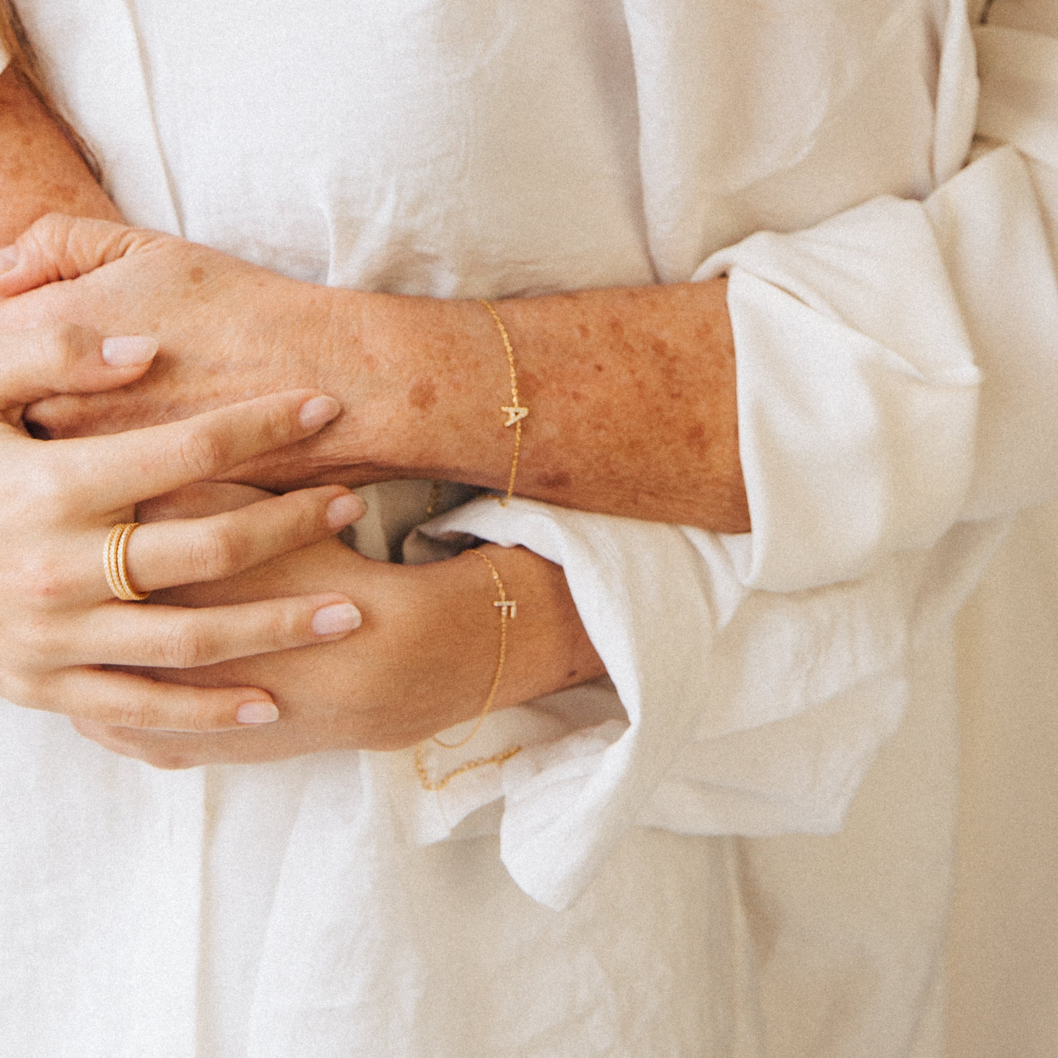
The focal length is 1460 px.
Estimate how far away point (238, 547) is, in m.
0.371
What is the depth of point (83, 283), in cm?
38.2
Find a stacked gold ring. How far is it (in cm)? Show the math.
Pixel: (119, 563)
Endpoints: (117, 523), (124, 601)
Size in pixels = √((124 - 117)² + (601 - 523)²) = 78 px
True size ≈ 2.0 cm
Distance from the camera = focal length × true size / size in pixels = 1460 × 2.0 / 78 = 37.4 cm
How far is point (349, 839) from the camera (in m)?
0.421
